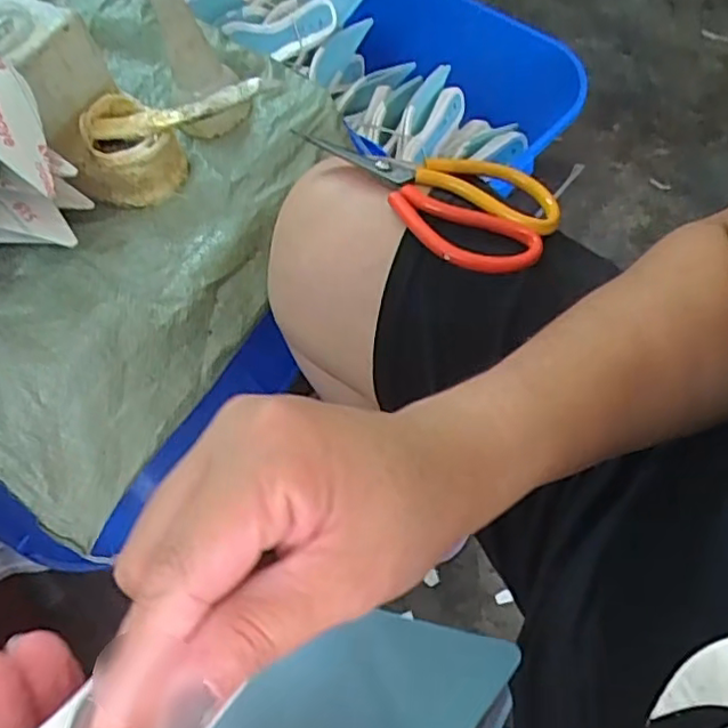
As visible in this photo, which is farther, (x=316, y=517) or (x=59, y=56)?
(x=59, y=56)

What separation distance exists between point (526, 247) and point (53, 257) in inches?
15.39

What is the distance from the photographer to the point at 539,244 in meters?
0.44

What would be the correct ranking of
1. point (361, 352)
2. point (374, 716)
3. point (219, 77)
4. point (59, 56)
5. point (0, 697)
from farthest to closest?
point (219, 77) > point (59, 56) > point (361, 352) > point (374, 716) > point (0, 697)

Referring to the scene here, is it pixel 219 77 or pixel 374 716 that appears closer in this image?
pixel 374 716

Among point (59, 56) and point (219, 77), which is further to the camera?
point (219, 77)

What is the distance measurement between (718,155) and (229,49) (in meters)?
0.86

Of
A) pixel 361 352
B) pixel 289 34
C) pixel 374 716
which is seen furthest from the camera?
pixel 289 34

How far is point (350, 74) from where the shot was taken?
3.624 feet

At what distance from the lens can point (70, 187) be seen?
1.897ft

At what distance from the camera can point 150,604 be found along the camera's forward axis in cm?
16.7

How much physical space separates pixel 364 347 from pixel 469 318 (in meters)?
0.08

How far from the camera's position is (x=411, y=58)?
3.648 feet

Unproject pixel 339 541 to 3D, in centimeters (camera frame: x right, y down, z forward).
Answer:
(-0.6, 4.6, 18.0)

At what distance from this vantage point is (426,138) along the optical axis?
982 mm

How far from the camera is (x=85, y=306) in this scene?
557 millimetres

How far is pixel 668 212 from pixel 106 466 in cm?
94.2

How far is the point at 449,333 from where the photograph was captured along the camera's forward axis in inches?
19.45

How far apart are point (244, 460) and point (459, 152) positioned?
0.99 m

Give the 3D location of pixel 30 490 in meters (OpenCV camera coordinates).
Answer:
(-0.252, 0.095, 0.518)

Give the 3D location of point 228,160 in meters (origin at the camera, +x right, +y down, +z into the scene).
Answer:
(-0.120, -0.181, 0.609)

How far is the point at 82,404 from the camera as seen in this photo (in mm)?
539
